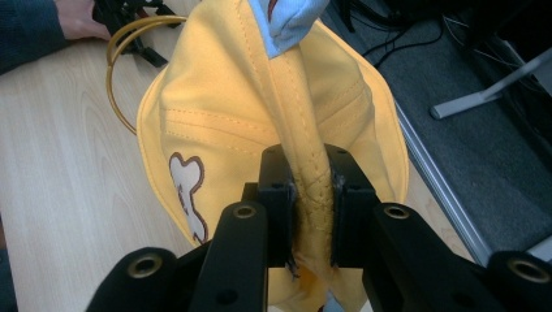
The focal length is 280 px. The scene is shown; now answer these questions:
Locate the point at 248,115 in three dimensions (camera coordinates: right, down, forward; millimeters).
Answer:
(-11, -17, 117)

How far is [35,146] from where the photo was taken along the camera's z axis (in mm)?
392

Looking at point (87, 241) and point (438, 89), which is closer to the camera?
point (87, 241)

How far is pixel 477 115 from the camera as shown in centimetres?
147.1

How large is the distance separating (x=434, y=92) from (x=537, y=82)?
63.8 centimetres

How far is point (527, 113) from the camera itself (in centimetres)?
149.6

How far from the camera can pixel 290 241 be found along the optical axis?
3.24 inches

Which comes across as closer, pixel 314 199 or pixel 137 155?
pixel 314 199

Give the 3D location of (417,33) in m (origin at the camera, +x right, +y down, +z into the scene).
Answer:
(0.819, -0.709, 1.624)

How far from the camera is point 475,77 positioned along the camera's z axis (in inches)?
62.25

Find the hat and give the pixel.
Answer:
(274, 122)

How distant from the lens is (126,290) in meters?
0.05

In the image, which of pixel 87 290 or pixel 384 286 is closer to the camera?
pixel 384 286

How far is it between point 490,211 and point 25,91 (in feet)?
5.30

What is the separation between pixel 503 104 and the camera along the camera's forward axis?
1.54 meters

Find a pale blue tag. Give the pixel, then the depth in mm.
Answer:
[287, 20], 74 mm

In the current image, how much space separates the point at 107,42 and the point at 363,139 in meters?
0.49

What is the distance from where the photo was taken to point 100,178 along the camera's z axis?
39.3 cm

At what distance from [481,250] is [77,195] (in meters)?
1.43
